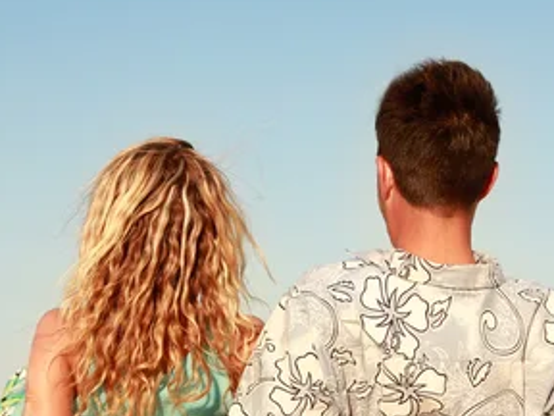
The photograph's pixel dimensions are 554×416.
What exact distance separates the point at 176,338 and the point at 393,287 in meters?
0.96

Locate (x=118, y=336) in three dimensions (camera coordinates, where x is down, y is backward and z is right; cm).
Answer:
(46, -413, -57)

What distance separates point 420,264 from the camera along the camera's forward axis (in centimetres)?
355

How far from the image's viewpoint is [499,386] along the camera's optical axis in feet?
11.7

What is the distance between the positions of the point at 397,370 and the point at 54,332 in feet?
4.36

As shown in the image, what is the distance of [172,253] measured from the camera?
4.25m

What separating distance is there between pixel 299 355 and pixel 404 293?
1.25 ft

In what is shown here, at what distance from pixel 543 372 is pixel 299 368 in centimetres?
77

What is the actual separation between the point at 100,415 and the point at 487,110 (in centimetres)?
177

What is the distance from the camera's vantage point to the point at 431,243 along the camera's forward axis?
3.60 m

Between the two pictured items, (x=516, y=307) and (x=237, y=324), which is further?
(x=237, y=324)

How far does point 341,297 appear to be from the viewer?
3592 millimetres

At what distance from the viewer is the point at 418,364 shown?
352 cm

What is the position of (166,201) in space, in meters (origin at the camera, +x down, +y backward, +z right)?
(-0.02, -4.24, -0.41)

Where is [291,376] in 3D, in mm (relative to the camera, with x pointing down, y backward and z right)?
(527, -3583, 45)

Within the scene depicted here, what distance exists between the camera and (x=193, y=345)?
420 centimetres

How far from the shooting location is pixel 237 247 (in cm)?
440

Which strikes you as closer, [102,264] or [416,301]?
[416,301]

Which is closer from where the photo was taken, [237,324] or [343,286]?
[343,286]

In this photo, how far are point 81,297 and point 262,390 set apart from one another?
87 cm

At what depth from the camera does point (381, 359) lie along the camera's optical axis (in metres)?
3.54
